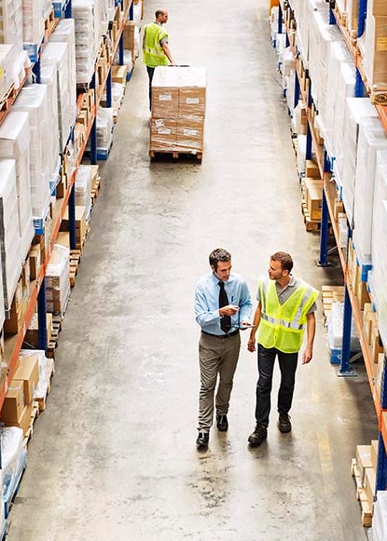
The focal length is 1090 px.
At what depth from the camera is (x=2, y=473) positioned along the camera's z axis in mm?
7886

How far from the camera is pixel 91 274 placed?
12.6m

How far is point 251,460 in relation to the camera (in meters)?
9.14

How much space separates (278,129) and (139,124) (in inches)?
87.6

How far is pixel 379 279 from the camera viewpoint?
23.7 feet

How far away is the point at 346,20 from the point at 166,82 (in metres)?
6.11

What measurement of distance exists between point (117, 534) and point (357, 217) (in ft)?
9.90

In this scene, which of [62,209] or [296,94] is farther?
[296,94]

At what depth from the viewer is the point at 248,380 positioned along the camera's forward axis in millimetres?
10377

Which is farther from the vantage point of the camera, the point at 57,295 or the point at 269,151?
the point at 269,151

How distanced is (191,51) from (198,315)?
13.0 metres

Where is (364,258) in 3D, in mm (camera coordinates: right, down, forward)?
(1258, -89, 8045)

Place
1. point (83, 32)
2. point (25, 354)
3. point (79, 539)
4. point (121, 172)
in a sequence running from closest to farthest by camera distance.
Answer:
point (79, 539) < point (25, 354) < point (83, 32) < point (121, 172)

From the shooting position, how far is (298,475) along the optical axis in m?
8.96

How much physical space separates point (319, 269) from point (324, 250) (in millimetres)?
235

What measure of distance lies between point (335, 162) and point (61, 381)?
3305mm

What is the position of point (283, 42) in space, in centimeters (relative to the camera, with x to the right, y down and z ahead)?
(159, -402, 1919)

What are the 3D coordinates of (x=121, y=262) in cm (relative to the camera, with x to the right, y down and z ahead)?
(-85, -10, 1284)

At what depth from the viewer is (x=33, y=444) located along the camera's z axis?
30.8 feet

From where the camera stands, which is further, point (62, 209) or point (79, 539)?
point (62, 209)

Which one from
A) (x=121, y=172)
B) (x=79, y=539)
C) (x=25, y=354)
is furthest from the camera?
(x=121, y=172)

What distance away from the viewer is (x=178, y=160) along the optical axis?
16024 mm

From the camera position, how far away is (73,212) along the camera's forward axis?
1241 centimetres
